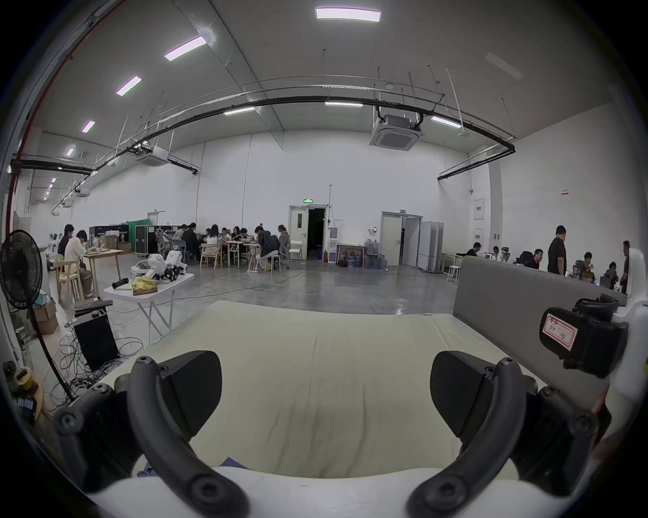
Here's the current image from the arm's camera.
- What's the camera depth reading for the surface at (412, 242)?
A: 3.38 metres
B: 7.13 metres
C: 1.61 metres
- B
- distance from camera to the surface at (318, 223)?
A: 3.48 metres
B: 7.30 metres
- B
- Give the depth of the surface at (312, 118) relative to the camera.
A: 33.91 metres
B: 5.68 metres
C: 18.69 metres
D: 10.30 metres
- B
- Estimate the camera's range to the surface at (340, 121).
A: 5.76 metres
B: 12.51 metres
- A
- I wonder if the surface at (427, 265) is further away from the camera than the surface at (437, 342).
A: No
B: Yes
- B
